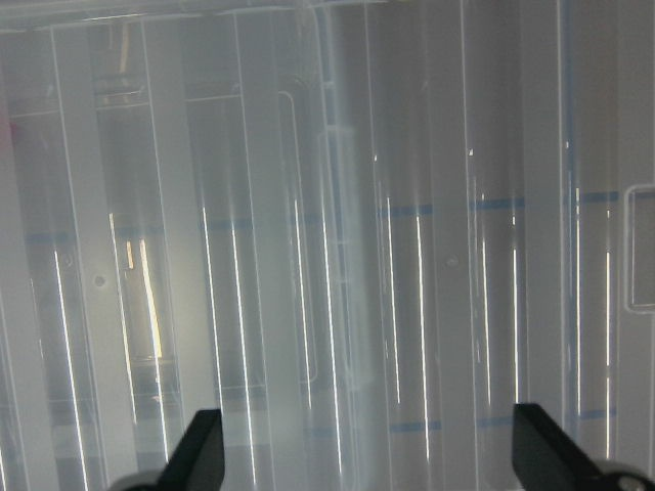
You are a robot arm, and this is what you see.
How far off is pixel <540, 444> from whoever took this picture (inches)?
I'd estimate 4.9 inches.
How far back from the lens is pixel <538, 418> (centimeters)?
Close to 13.3 centimeters.
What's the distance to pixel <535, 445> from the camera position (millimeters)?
Depth: 129 millimeters.
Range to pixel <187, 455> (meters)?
Depth: 0.117 meters.
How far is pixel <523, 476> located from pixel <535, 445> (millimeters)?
Somewhere around 16 millimeters.
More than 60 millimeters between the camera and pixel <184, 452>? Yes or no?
yes
